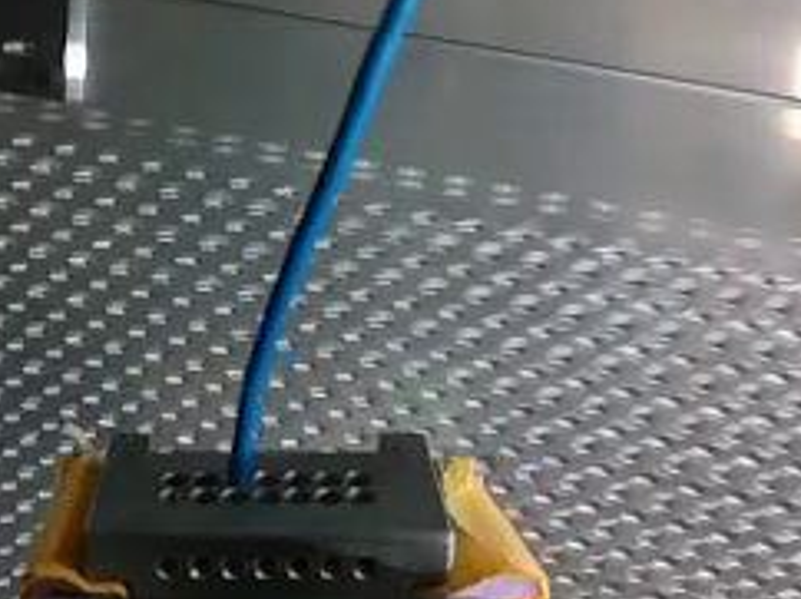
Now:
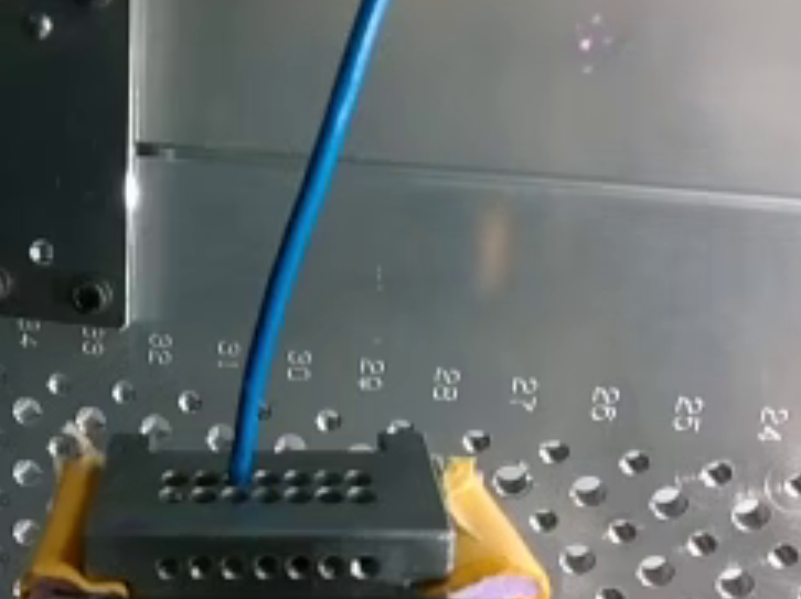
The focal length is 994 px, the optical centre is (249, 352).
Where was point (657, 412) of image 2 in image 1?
[395, 170]
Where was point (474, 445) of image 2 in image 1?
[289, 190]
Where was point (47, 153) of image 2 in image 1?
out of view
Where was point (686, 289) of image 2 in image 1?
[413, 93]
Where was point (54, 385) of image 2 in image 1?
[24, 140]
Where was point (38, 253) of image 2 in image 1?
[17, 47]
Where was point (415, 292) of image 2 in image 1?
[256, 87]
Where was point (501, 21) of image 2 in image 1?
out of view
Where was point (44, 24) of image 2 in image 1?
out of view
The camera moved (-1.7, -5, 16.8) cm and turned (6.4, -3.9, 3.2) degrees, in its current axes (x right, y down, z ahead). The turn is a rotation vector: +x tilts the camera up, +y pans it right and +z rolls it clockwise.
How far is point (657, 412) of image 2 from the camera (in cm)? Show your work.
In image 1: (395, 170)
Lens distortion: small
With the camera's turn undone = (395, 170) rotated by (-6.4, 3.9, -3.2) degrees = (455, 272)
Disparity in x = 455 - 657 = -202 px
Pixels from centre = 455 - 249 = 206 px
Depth = (focal length * move right - pixels from centre * move ahead) / disparity = (994 * (-1.7) - 206 * 16.8) / (-202) = (-1689.8 - 3460.8) / (-202) = -5150.6 / (-202) = 25.5 cm
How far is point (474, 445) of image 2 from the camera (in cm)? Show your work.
In image 1: (289, 190)
Lens distortion: small
With the camera's turn undone = (289, 190) rotated by (-6.4, 3.9, -3.2) degrees = (350, 298)
Disparity in y = 298 - 445 = -147 px
Pixels from centre = 298 - 352 = -54 px
Depth = (focal length * move down - pixels from centre * move ahead) / disparity = (994 * (-5) - (-54) * 16.8) / (-147) = (-4970 - (-907.2)) / (-147) = -4062.8 / (-147) = 27.6 cm
